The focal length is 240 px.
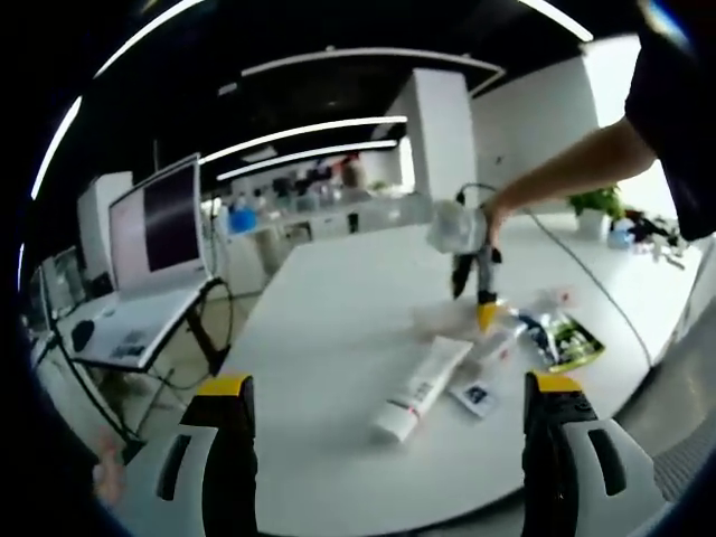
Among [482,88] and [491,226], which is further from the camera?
[482,88]

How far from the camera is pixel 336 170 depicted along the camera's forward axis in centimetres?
438.5

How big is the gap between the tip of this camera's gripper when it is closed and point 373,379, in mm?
186

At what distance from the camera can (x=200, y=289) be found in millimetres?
322

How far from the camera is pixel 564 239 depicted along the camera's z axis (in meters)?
0.737

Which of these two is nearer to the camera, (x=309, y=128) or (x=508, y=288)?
(x=508, y=288)

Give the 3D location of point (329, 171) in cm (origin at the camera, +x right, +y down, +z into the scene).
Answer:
(-102.0, -209.0, 438.1)

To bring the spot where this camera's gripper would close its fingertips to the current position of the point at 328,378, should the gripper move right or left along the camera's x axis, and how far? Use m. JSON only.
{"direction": "left", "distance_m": 0.068}

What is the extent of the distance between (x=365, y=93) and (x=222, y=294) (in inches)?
134.14

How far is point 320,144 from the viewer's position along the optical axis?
13.792 ft

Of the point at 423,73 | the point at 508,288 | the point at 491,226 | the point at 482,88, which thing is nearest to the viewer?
the point at 491,226

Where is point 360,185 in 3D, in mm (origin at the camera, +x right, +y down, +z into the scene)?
(-339, -1576, 3920)

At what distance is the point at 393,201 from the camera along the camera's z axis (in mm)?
1361

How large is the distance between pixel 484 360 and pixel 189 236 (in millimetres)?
520

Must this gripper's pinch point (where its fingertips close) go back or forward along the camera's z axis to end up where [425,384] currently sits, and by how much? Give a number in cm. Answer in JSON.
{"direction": "forward", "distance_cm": 11.5}

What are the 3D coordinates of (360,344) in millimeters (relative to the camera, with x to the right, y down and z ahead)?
(-31, 107, 364)

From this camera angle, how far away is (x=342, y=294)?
1.784 ft

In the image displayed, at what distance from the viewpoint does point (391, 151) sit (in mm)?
4447

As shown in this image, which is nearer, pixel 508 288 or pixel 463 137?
pixel 508 288

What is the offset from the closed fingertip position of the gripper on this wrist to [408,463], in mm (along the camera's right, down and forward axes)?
(30, 127, 48)

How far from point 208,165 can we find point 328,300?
17.164 ft

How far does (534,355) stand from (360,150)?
4.911 meters

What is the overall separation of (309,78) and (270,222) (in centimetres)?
192.2

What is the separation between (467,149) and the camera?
2.479 meters

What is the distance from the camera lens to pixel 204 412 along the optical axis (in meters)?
0.060

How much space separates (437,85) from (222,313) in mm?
3540

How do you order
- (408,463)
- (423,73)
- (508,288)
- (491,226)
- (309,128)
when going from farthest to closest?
(309,128) > (423,73) > (508,288) > (491,226) > (408,463)
